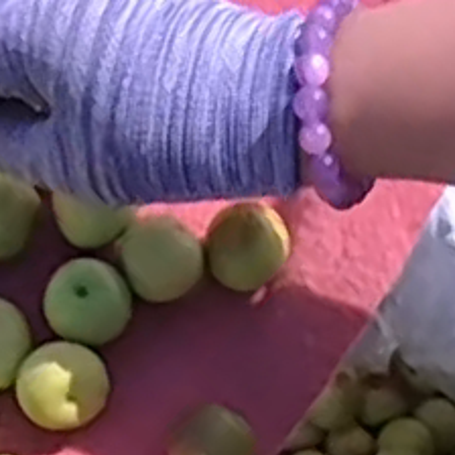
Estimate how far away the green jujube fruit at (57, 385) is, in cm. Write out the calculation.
Endpoints: (14, 385), (110, 385)
True size ≈ 3.4 cm
Size in pixels = 110 − 14 = 96 px
Focal length ≈ 1180 px
Depth = focal length × true size / size in pixels = 1180 × 3.4 / 96 = 41.8 cm
